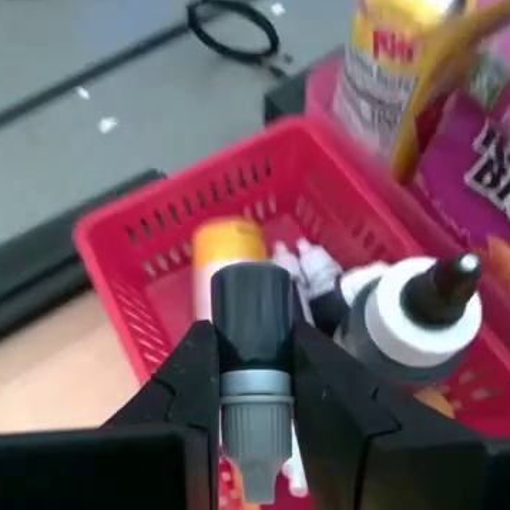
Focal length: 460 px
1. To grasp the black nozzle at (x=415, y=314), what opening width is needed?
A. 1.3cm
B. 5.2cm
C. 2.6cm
A. 1.3cm
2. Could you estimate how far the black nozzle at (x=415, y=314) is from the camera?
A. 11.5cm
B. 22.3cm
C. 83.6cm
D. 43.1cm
A. 11.5cm
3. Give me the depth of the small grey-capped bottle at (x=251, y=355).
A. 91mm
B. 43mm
A. 91mm
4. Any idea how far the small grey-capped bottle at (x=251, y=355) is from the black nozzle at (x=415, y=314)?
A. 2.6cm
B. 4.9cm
B. 4.9cm
